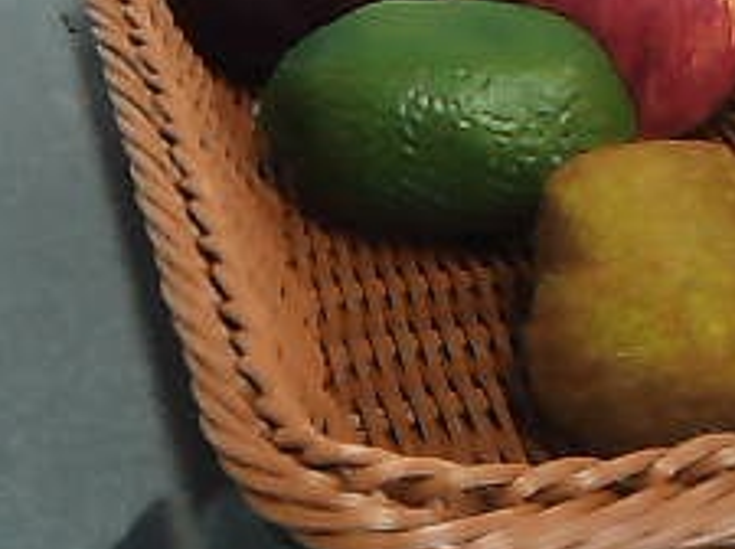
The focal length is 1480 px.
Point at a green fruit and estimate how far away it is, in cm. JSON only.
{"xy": [423, 116], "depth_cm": 31.8}
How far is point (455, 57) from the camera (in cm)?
32.2
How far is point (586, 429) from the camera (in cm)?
27.1
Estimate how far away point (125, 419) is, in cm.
31.7
